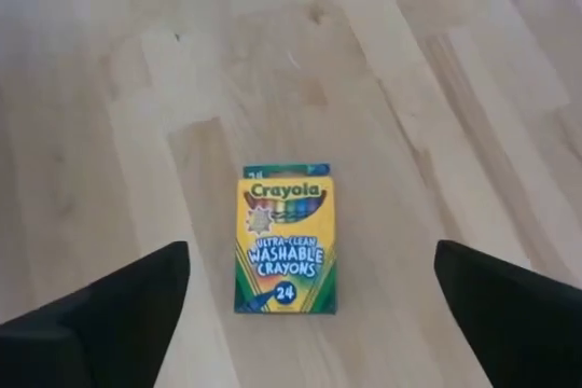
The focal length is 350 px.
Q1. For a two-finger grasp, how wide is the crayon box?
A1. 7.2cm

Q2. How long is the crayon box at its longest point?
A2. 11.6cm

Q3. What is the distance between the camera and the crayon box?
A3. 24.9cm

